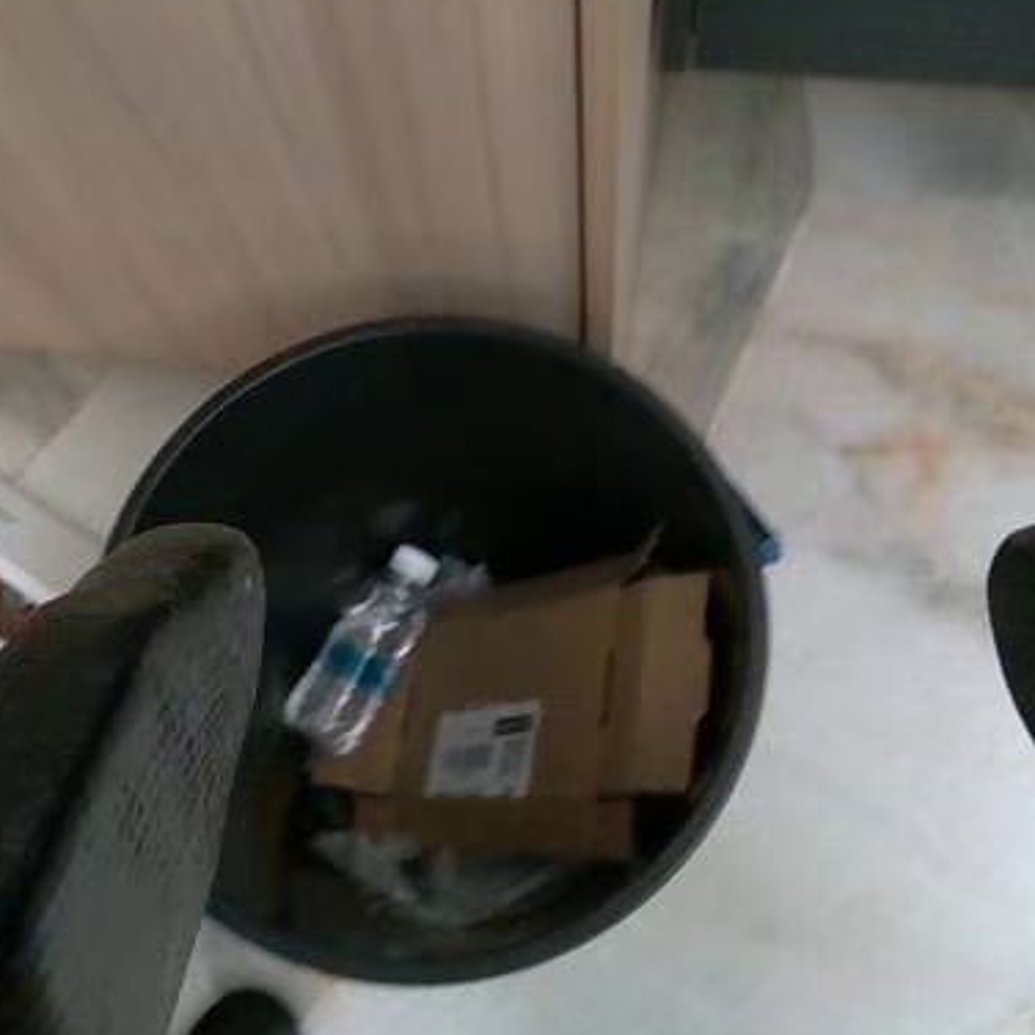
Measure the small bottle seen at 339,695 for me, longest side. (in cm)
Somewhere around 13.1 cm.
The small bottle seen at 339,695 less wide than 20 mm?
no
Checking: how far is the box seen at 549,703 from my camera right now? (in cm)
Somewhere near 57.6 cm.
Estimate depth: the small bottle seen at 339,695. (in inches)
I'd estimate 26.7 in.
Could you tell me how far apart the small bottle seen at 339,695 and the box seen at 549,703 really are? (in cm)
Approximately 15.8 cm.
